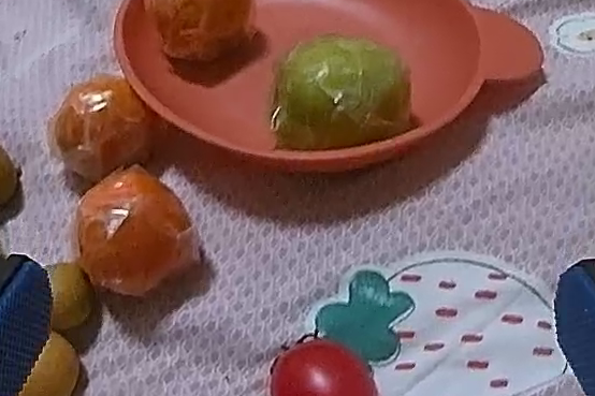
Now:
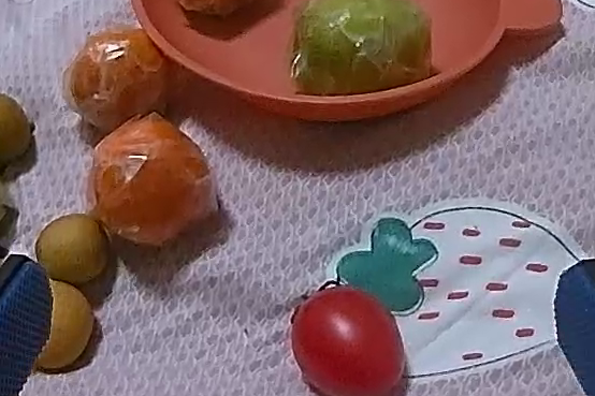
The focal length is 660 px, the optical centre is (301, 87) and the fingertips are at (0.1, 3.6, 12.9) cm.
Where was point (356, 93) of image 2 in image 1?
[334, 148]
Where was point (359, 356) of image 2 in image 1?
out of view
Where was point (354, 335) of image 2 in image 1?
[331, 387]
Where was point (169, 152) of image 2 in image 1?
[150, 207]
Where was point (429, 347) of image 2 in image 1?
out of view
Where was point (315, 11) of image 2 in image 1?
[294, 64]
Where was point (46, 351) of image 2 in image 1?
[33, 392]
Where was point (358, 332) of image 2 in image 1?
[334, 384]
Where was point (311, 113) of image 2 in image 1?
[291, 166]
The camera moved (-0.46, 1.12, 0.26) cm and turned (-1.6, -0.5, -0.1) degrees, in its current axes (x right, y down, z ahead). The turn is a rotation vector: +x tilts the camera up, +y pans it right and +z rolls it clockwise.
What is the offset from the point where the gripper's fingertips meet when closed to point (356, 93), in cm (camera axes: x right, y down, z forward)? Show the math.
Match in image 1: (334, 148)
Lens distortion: small
Without the rotation = (334, 148) rotated by (1.6, 0.5, 0.1) degrees = (340, 130)
Shift in y = 130 - 93 = 37 px
Pixels from centre = 130 - 87 = 43 px
Depth = (focal length * move down - pixels from centre * move ahead) / shift = (660 * 1.12 - 43 * 0.26) / 37 = (739.2 - 11.18) / 37 = 728.02 / 37 = 19.7 cm
Right of the camera = (x - centre x) * depth / focal length = (356 - 301) * 19.7 / 660 = 1.6 cm
Down from the camera = (y - centre y) * depth / focal length = (93 - 87) * 19.7 / 660 = 0.2 cm
From the fingertips = (right, down, depth) - fingertips = (1.6, 0.2, 19.7) - (0.1, 3.6, 12.9) = (1.5, -3.4, 6.8) cm
Would the fingertips close on that exact spot? no
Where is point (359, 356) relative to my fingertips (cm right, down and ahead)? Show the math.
Match in image 1: out of view, so can't triangulate
Depth ≈ 15.4 cm
Right of the camera ≈ 1.4 cm
Down from the camera ≈ 6.7 cm
From the fingertips = (right, down, depth) - fingertips = (1.4, 6.7, 15.4) - (0.1, 3.6, 12.9) = (1.3, 3.1, 2.5) cm
Would the fingertips close on that exact spot? no
